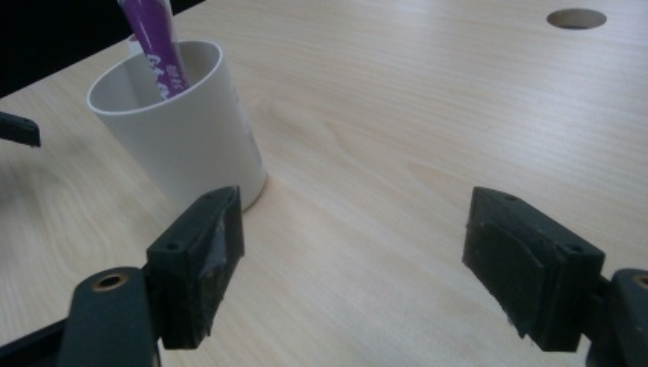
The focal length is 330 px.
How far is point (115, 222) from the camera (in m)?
0.251
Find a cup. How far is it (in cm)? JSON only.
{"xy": [182, 133], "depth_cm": 17.2}
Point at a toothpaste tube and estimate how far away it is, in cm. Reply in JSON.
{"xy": [147, 19], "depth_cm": 17.0}
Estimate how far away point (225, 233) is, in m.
0.085
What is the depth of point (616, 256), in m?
0.168
